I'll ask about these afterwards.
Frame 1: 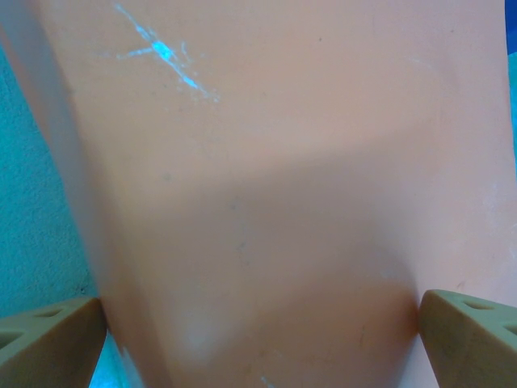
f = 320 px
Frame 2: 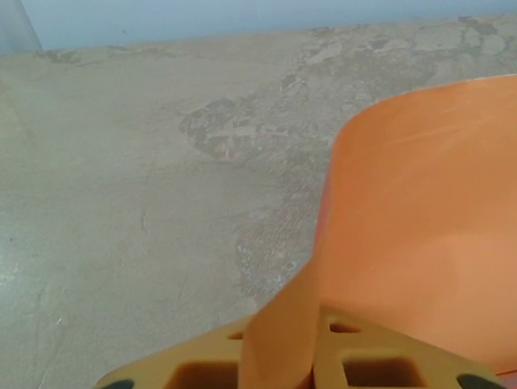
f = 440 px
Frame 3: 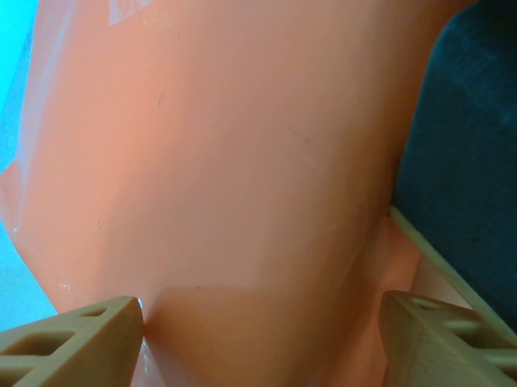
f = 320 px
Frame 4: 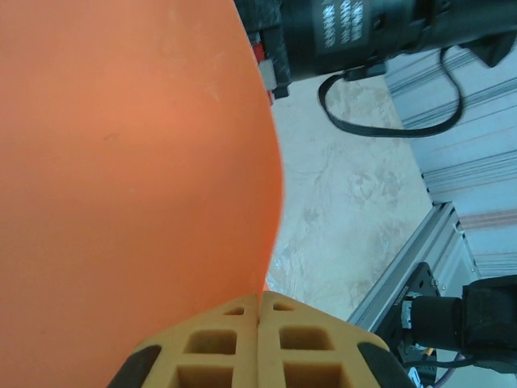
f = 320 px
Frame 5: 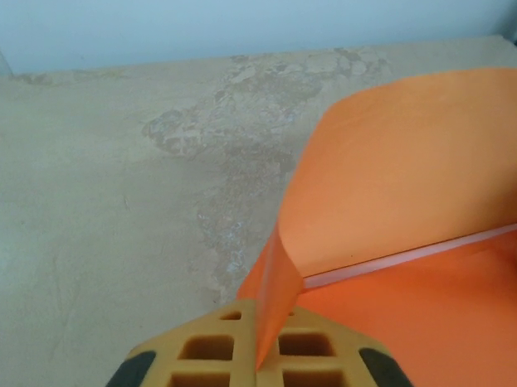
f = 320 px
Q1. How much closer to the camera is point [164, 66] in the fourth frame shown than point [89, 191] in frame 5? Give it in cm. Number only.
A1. 19.2

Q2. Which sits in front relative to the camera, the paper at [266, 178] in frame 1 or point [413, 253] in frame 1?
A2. paper at [266, 178] in frame 1

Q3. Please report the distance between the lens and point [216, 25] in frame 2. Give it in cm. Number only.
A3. 53.1

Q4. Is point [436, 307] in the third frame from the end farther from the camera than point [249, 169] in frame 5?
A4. no

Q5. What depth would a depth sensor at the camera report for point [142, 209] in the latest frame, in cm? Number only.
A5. 30.1

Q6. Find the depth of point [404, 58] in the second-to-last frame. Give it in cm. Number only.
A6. 58.5

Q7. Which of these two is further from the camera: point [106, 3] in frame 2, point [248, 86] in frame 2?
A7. point [106, 3] in frame 2

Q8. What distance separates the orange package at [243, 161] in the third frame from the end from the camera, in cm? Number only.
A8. 8.9

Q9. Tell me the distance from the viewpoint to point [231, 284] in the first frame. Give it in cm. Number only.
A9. 8.0

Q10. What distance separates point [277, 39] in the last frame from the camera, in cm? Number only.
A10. 55.0

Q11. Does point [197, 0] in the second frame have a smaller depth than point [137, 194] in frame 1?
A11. no

